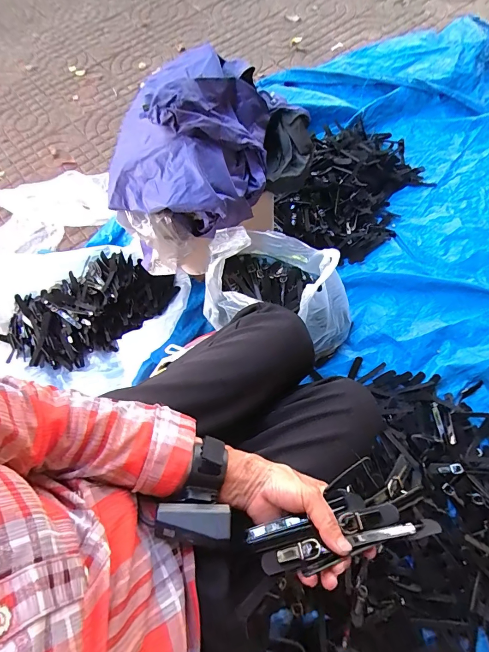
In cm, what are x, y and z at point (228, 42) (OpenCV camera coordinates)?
(-7.4, -131.9, 164.6)

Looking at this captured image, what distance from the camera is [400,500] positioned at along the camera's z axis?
36.1 centimetres

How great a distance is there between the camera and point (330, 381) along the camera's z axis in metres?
0.470

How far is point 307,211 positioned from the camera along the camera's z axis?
3.304 feet

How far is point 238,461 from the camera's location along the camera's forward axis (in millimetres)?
367

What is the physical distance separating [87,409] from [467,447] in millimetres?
736

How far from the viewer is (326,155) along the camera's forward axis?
1018 millimetres

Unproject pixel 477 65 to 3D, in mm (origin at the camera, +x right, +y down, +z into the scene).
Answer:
(831, -929, 1260)

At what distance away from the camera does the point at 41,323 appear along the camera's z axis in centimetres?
83.6

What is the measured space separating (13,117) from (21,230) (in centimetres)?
53.4

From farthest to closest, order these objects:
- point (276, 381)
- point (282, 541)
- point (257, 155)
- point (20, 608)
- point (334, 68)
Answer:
point (334, 68) > point (257, 155) > point (276, 381) > point (282, 541) > point (20, 608)

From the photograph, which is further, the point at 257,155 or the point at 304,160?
the point at 304,160

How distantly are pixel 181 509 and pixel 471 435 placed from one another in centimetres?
68.3

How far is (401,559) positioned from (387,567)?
30 mm

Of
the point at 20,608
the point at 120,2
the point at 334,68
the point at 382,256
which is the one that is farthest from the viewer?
the point at 120,2

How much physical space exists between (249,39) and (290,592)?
6.633 ft

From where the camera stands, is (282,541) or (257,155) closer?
(282,541)

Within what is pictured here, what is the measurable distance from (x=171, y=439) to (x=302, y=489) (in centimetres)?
13.7

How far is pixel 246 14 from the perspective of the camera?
166.9 centimetres

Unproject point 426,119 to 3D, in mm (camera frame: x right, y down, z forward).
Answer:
(619, -701, 1201)

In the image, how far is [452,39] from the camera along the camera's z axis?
4.312ft

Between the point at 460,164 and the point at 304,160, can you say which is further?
the point at 460,164

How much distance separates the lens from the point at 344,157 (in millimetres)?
1031
